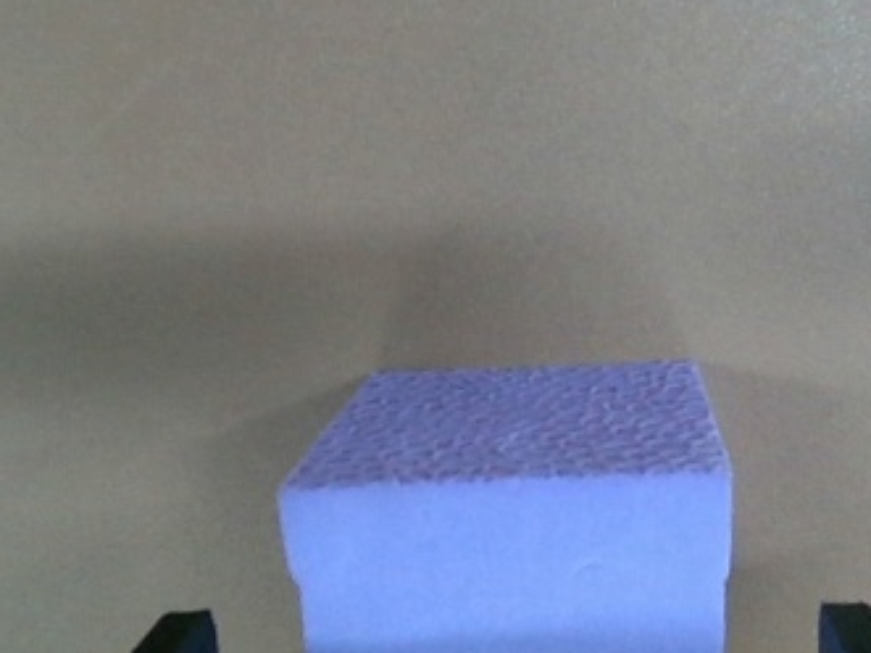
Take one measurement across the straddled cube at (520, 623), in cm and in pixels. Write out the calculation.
Real size ≈ 5.5 cm
Edge pixels: (304, 629), (724, 619)
Size in the image = sqrt((724 - 304)^2 + (629 - 619)^2) = 420 px
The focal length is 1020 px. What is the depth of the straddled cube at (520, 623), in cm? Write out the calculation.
Distance from the camera = focal length * real size / size in the image = 1020 * 5.5 / 420 = 13.4 cm
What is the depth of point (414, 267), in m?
0.189
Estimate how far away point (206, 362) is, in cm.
19.2
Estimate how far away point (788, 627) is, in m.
0.198
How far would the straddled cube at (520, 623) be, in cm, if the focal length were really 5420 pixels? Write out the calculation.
Distance from the camera = focal length * real size / size in the image = 5420 * 5.5 / 420 = 71.0 cm
